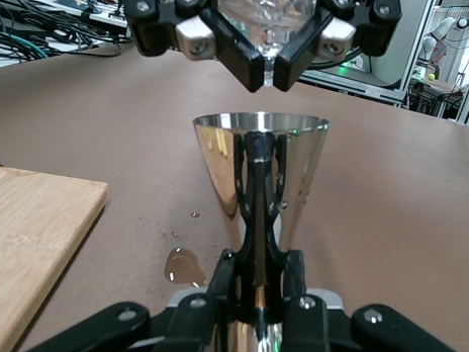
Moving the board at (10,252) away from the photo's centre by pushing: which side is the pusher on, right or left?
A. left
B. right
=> B
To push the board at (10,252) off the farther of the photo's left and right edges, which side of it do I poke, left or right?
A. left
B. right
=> A
